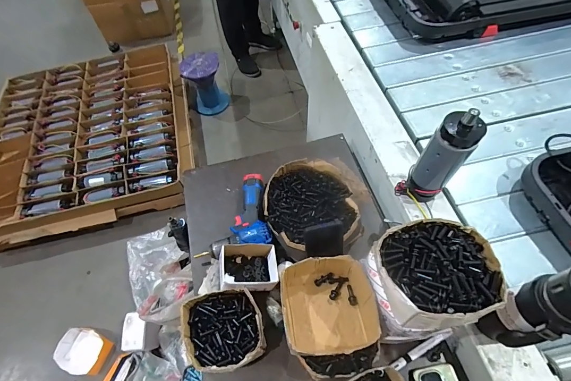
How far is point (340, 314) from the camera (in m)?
0.501
